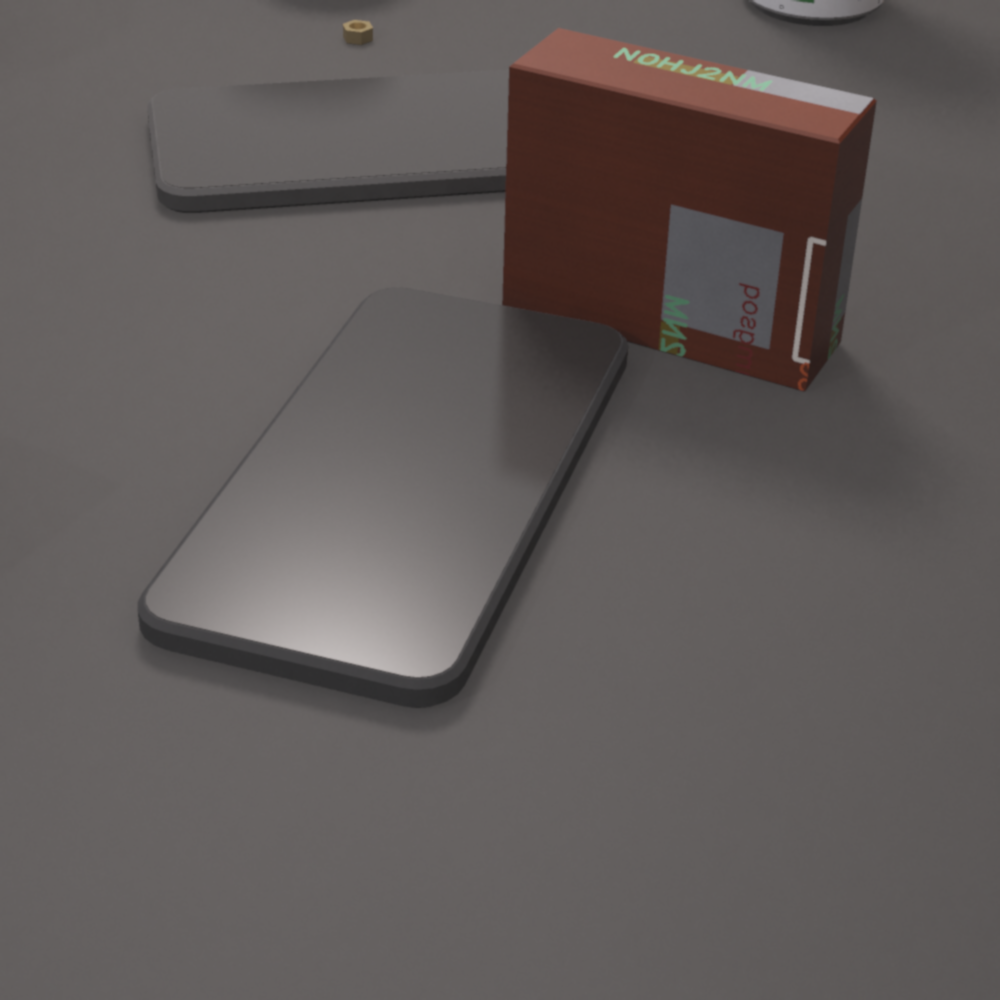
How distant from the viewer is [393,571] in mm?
436

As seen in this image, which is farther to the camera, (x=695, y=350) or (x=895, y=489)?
(x=695, y=350)

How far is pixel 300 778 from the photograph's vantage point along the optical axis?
0.395m

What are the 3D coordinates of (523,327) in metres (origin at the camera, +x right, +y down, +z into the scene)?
(0.006, -0.046, 0.522)

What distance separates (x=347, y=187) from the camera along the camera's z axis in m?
0.590

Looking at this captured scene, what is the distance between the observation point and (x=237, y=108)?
627 mm

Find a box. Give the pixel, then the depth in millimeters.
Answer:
[684, 203], 501 millimeters

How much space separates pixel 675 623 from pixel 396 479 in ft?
0.251

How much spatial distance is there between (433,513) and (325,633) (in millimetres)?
49

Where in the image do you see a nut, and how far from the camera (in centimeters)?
(357, 32), 68.8 centimeters

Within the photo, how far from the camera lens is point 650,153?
0.498m

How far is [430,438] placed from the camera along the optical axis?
47.9 centimetres

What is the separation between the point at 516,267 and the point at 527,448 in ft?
0.259

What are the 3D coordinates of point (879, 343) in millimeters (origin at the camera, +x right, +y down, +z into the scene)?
(104, -43, 536)

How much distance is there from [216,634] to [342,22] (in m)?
0.352

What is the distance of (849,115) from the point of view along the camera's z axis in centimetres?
48.4

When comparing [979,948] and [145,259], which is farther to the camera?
[145,259]

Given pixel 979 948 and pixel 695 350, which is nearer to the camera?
pixel 979 948

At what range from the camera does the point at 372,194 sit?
23.35 inches
